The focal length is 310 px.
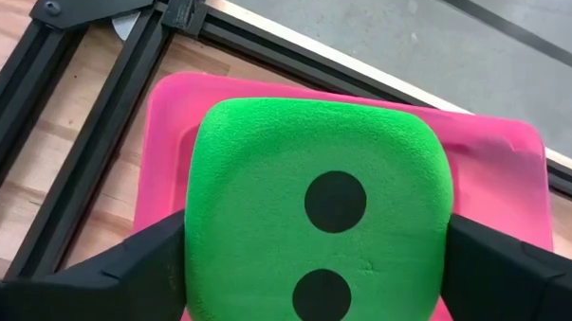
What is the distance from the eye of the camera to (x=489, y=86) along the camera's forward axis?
1398 mm

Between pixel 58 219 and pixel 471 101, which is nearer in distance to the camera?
pixel 58 219

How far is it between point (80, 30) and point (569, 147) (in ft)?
6.303

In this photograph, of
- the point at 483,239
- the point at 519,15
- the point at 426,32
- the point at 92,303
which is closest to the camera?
the point at 92,303

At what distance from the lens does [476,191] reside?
25.3 centimetres

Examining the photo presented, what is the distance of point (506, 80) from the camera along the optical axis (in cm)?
142.5

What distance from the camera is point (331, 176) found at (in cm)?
8.1

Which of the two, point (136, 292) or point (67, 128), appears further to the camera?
point (67, 128)

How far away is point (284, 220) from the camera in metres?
0.081

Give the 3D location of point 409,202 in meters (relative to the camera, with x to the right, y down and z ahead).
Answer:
(0.033, 0.011, 0.082)

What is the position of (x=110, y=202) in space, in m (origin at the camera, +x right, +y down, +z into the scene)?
(-0.118, 0.028, 0.205)

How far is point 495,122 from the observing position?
0.684ft

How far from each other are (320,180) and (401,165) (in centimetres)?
2.2

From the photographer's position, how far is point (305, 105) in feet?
0.266

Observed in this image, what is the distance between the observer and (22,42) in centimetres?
19.3

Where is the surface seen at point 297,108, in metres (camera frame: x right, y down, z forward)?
(0.003, -0.014, 0.080)

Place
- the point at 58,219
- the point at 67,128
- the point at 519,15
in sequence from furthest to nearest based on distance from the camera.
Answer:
the point at 519,15
the point at 67,128
the point at 58,219

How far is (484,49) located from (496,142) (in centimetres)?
151.5

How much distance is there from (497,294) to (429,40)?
153.2 cm

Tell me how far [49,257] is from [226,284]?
158 mm

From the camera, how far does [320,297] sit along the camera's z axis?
84 mm

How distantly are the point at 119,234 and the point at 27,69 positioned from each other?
0.120 metres

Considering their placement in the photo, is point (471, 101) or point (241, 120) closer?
point (241, 120)
